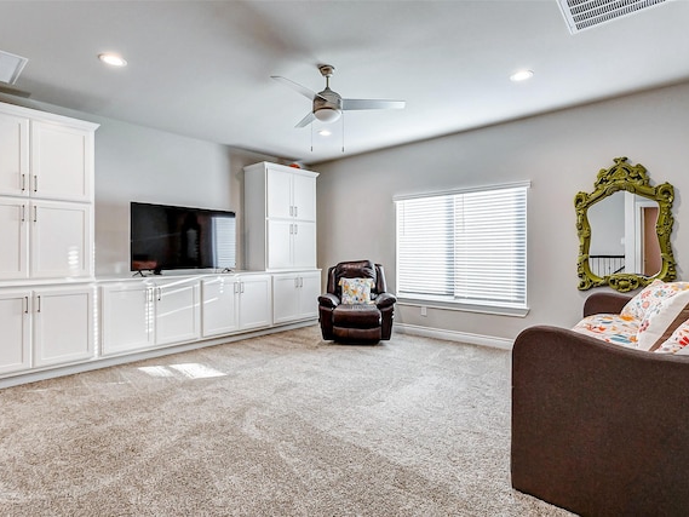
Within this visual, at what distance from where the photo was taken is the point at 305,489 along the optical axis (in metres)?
1.83

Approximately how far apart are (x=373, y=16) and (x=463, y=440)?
8.88 feet

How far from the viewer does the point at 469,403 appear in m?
2.85

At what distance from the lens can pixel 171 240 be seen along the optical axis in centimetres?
460

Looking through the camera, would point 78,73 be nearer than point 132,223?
Yes

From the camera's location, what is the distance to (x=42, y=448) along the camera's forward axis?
2.27 m

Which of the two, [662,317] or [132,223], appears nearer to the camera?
[662,317]

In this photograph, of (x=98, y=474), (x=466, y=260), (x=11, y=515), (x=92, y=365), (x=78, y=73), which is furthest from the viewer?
(x=466, y=260)

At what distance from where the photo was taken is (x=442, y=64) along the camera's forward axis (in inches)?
120

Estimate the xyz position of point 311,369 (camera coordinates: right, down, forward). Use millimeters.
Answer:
(-315, 1081, 3710)

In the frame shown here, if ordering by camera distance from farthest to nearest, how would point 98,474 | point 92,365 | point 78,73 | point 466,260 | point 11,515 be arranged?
1. point 466,260
2. point 92,365
3. point 78,73
4. point 98,474
5. point 11,515

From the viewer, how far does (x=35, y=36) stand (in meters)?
2.70

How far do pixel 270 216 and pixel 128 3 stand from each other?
3.32 meters

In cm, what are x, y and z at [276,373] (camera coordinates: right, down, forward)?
(-64, 109, 361)

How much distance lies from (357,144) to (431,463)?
14.0ft

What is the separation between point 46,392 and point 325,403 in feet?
7.71

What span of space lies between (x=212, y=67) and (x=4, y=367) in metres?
3.06

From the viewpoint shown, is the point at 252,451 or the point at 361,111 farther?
the point at 361,111

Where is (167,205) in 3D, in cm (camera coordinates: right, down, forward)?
(-219, -66, 476)

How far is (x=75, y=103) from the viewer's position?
3913 millimetres

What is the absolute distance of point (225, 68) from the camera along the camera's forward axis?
314 cm

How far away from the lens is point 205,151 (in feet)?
17.3

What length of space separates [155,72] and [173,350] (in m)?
2.94
